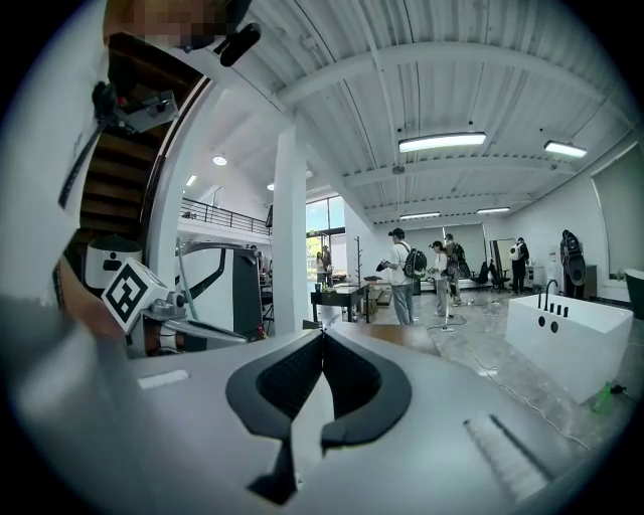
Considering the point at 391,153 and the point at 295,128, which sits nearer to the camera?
the point at 295,128

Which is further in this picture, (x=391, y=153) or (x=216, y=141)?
(x=216, y=141)

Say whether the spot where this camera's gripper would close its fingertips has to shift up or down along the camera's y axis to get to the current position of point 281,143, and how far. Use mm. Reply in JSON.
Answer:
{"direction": "up", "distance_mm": 1242}

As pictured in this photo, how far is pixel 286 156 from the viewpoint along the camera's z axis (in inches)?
52.02

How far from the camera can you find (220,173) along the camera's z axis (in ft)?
16.511

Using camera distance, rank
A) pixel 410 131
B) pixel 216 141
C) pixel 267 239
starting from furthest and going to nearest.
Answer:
pixel 267 239 → pixel 216 141 → pixel 410 131

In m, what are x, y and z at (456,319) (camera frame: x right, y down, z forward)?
(2.485, 1.225, 2.185)

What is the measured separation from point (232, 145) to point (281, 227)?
4446 millimetres

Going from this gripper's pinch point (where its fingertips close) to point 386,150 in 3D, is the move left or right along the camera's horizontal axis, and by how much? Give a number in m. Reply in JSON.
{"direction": "right", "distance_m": 0.991}

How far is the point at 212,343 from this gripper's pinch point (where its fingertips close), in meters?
0.131

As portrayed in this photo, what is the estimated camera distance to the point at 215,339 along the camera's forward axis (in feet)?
0.445

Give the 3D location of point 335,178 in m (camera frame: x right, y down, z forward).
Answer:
(0.198, -1.297, 2.433)

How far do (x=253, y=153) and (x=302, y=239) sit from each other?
4.560 meters

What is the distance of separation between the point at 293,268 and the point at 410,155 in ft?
8.380

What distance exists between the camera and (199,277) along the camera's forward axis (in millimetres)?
949

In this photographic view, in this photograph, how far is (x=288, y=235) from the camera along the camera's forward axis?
3.997ft

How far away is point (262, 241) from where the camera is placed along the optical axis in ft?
23.149

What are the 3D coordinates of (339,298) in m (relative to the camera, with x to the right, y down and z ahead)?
(0.164, 0.463, 1.555)

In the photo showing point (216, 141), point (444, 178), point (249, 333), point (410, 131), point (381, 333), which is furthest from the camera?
point (216, 141)

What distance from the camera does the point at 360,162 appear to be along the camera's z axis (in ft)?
7.750

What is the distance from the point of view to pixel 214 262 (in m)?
1.044

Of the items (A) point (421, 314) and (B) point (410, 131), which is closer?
(B) point (410, 131)

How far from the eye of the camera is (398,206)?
3.755 metres

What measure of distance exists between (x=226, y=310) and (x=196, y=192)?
6.775m

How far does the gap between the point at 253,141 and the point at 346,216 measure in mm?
4053

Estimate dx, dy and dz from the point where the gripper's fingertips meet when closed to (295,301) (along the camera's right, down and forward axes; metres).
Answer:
(-0.222, 0.322, 1.062)

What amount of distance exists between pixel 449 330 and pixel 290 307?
8.190ft
